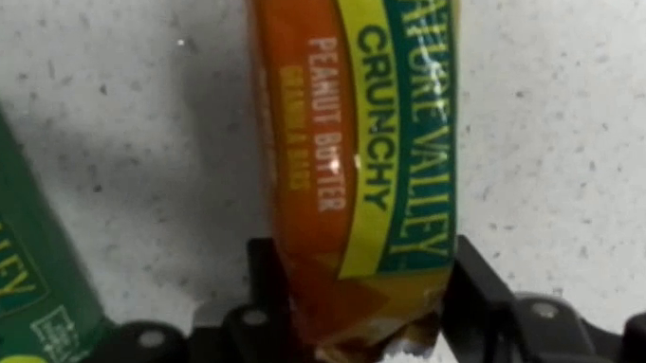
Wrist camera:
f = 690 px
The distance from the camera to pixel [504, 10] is 0.165m.
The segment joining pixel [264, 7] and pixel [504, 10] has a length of 0.064m.
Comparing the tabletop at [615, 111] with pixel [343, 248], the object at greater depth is the tabletop at [615, 111].
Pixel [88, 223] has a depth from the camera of 0.169m.
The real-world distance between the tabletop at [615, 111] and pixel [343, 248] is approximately 0.081m.
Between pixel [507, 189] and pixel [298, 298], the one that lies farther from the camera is pixel [507, 189].
